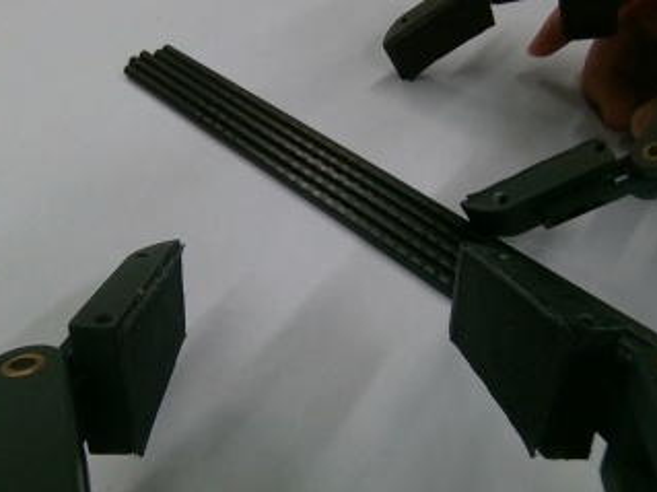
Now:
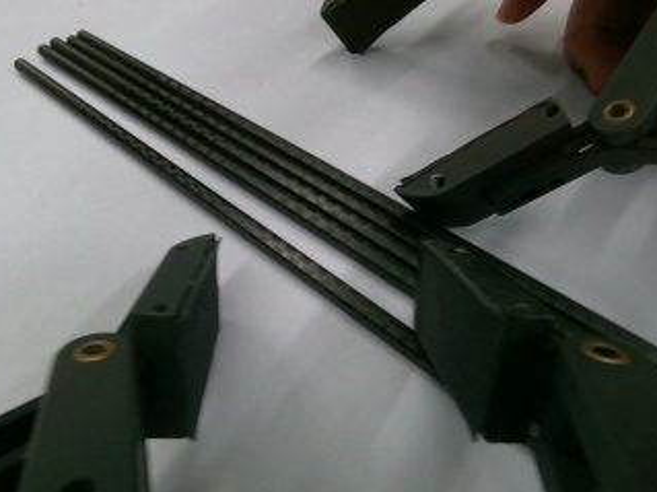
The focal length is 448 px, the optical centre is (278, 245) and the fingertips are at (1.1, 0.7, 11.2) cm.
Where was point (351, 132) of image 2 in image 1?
[407, 151]
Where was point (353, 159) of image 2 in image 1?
[412, 174]
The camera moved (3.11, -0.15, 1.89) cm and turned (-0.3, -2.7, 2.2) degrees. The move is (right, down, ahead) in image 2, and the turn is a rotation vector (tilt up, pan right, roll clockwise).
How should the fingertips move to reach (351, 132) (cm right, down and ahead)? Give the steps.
Match in image 1: (407, 151)
Lens distortion: small
Without the rotation = (407, 151) rotated by (0.3, 2.7, -2.2) degrees = (427, 142)
Disparity in x = 427 - 351 = 76 px
Pixels from centre = 427 - 278 = 149 px
Depth = (focal length * move right - pixels from centre * move ahead) / disparity = (448 * 3.11 - 149 * 1.89) / 76 = (1393.28 - 281.61) / 76 = 1111.67 / 76 = 14.6 cm
Right of the camera = (x - centre x) * depth / focal length = (351 - 278) * 14.6 / 448 = 2.4 cm
Down from the camera = (y - centre y) * depth / focal length = (132 - 245) * 14.6 / 448 = -3.7 cm
From the fingertips = (right, down, depth) - fingertips = (2.4, -3.7, 14.6) - (1.1, 0.7, 11.2) = (1.3, -4.4, 3.4) cm
Between the fingers? no
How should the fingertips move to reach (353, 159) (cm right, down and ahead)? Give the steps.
Match in image 1: (412, 174)
Lens distortion: small
Without the rotation = (412, 174) rotated by (0.3, 2.7, -2.2) degrees = (433, 165)
Disparity in x = 433 - 353 = 80 px
Pixels from centre = 433 - 278 = 155 px
Depth = (focal length * move right - pixels from centre * move ahead) / disparity = (448 * 3.11 - 155 * 1.89) / 80 = (1393.28 - 292.95) / 80 = 1100.33 / 80 = 13.8 cm
Right of the camera = (x - centre x) * depth / focal length = (353 - 278) * 13.8 / 448 = 2.3 cm
Down from the camera = (y - centre y) * depth / focal length = (159 - 245) * 13.8 / 448 = -2.6 cm
From the fingertips = (right, down, depth) - fingertips = (2.3, -2.6, 13.8) - (1.1, 0.7, 11.2) = (1.2, -3.3, 2.6) cm
Between the fingers? no
